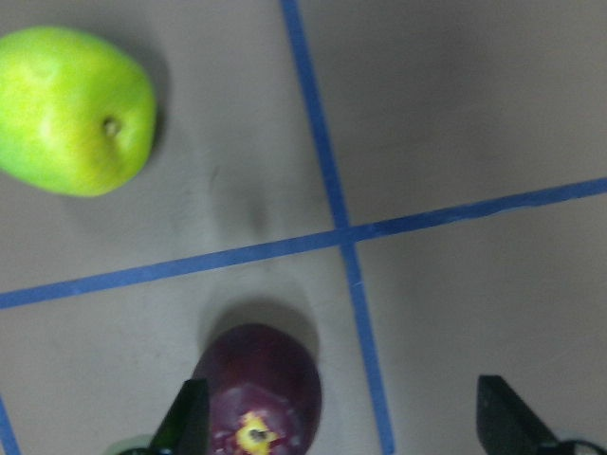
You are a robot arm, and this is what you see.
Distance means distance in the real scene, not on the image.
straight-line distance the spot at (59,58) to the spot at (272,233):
13.0cm
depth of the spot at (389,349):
26.6cm
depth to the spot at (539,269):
26.4cm
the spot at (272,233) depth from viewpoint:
24.8cm
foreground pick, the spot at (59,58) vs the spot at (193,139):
the spot at (59,58)
